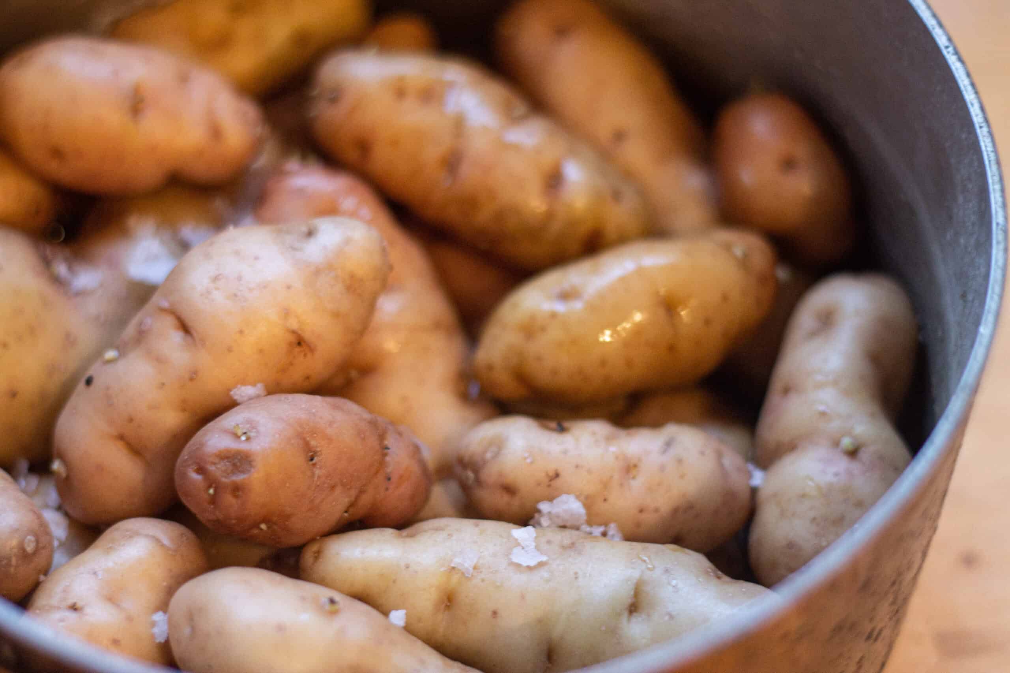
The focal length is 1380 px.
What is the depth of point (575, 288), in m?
0.288
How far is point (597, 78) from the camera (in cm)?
32.4
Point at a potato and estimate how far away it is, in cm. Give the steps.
Pixel: (472, 156)
Edge pixels: (314, 81), (641, 235)
Apparent size = sqrt((641 - 314)**2 + (235 - 81)**2) = 361 px
True size ~ 8.0 cm
Depth = focal length * true size / apparent size = 1380 * 8.0 / 361 = 30.6 cm
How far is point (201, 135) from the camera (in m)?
0.290
